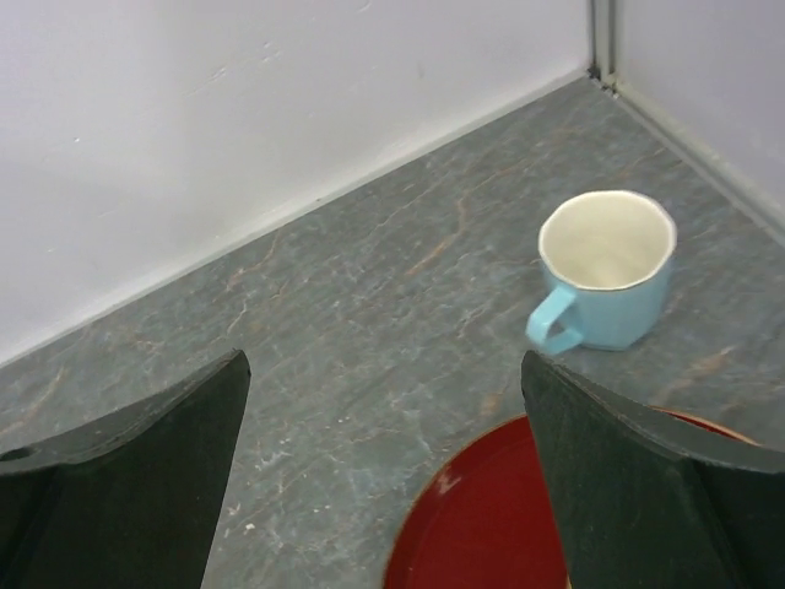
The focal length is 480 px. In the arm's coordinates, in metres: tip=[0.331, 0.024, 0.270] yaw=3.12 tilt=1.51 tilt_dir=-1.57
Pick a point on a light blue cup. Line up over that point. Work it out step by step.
Light blue cup: at (610, 270)
Spot straight below the gripper: (517, 523)
Error right in the image ≈ 0.102 m
Error up in the image ≈ 0.147 m
Image right, in the arm's axes = (cos(yaw), sin(yaw)) = (cos(3.12), sin(3.12)) = (-1.000, 0.022)
Image up, in the arm's axes = (-sin(yaw), cos(yaw)) = (-0.022, -1.000)
Move = error right * image right + error up * image up = 0.102 * (-1.000, 0.022) + 0.147 * (-0.022, -1.000) = (-0.105, -0.145) m
Target = tip + move = (0.331, 0.024) + (-0.105, -0.145) = (0.226, -0.121) m
Length of the move = sqrt((-0.105)^2 + (-0.145)^2) = 0.179 m
Already lined up (within 0.02 m)? 0.179 >= 0.02, so no
